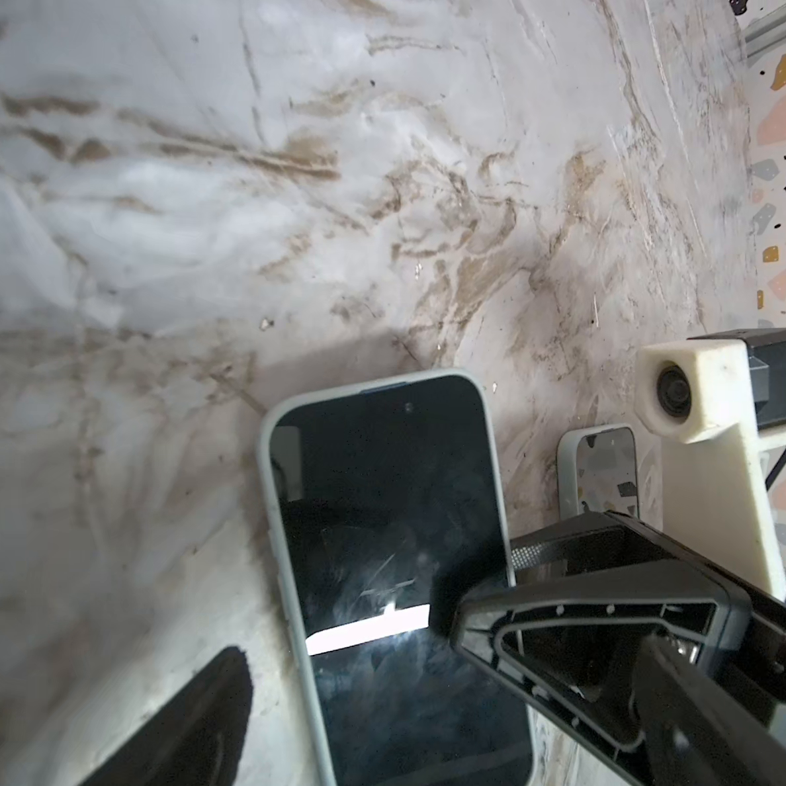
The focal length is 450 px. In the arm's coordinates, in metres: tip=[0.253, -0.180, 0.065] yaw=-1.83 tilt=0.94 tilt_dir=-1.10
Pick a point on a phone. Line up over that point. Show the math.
Phone: at (384, 523)
Where the gripper would land: (333, 616)
Error right in the picture ≈ 0.013 m
Error up in the picture ≈ 0.023 m
Picture right, in the arm's axes = (cos(yaw), sin(yaw)) = (cos(-1.83), sin(-1.83)) = (-0.256, -0.967)
Picture up, in the arm's axes = (-sin(yaw), cos(yaw)) = (0.967, -0.256)
Move = error right · picture right + error up · picture up = 0.013 · (-0.256, -0.967) + 0.023 · (0.967, -0.256) = (0.019, -0.018) m
New position = tip + move = (0.253, -0.180) + (0.019, -0.018) = (0.272, -0.198) m
Distance to move = √(0.019² + (-0.018)²) = 0.026 m
Lined up before the move (within 0.02 m)? 0.026 ≥ 0.02, so no
